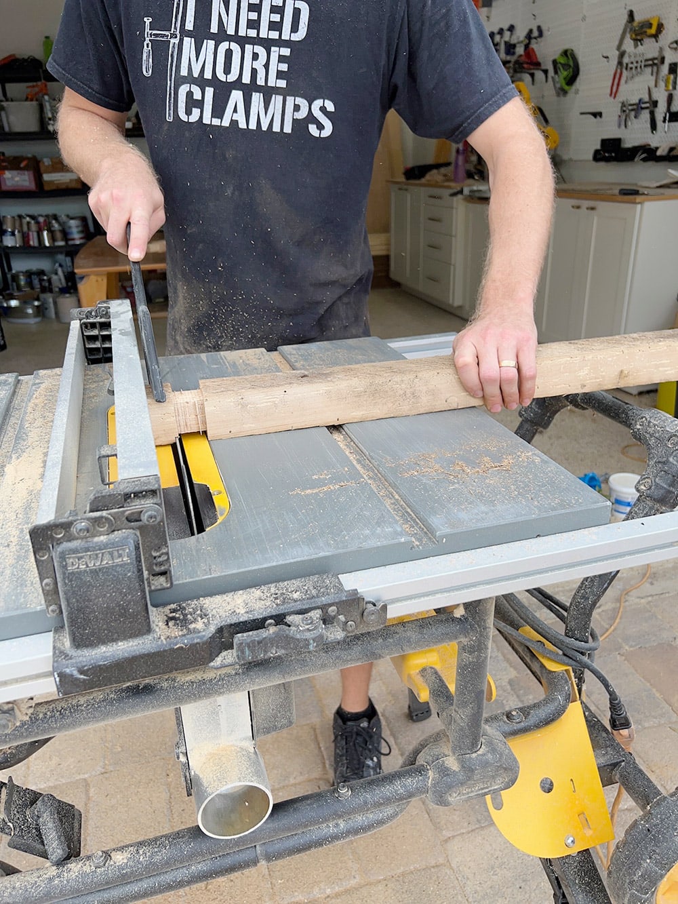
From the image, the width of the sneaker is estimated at 0.11 m.
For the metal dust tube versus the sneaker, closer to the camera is the metal dust tube.
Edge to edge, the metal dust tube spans 0.08 m.
